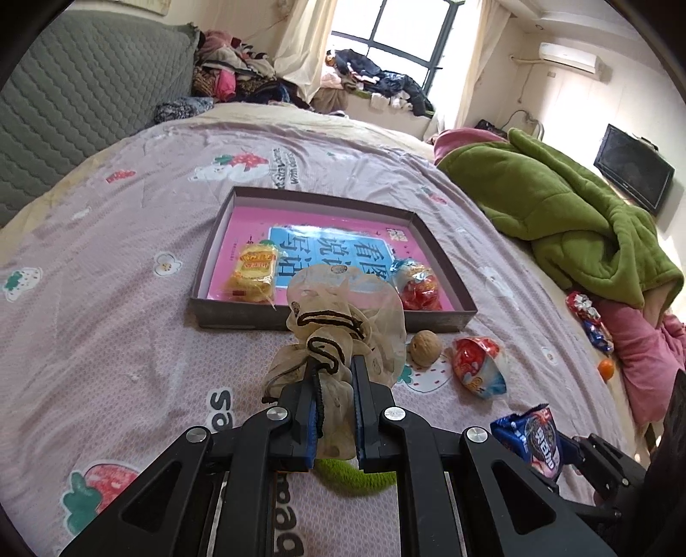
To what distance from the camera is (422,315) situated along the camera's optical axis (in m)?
0.258

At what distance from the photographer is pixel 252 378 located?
19.4cm

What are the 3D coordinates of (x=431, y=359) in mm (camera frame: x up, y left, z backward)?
(-60, -85, -227)

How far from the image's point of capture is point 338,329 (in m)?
0.115

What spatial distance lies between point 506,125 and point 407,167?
2.959 metres

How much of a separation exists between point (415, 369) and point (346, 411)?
5.96 inches

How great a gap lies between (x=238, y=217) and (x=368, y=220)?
0.204m

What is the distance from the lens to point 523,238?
0.576m

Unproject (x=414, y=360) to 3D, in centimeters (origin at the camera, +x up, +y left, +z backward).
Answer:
(-6.3, -7.2, -23.9)

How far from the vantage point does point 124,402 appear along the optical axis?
0.450 feet

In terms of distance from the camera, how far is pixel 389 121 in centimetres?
237.2

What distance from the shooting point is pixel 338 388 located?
9.8 cm

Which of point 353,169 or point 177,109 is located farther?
point 177,109

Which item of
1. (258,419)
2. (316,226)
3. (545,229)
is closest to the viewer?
(258,419)

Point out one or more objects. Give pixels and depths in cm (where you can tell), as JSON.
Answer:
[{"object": "yellow snack pack", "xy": [255, 274], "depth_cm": 22.1}, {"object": "green quilt", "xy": [570, 214]}, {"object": "beige mesh drawstring pouch", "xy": [343, 317]}, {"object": "red wrapped sweet", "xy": [418, 285], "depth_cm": 26.0}]

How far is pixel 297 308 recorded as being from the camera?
0.389 feet

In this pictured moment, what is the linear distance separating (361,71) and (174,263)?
119.53 inches

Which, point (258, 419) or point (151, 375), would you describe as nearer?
point (258, 419)
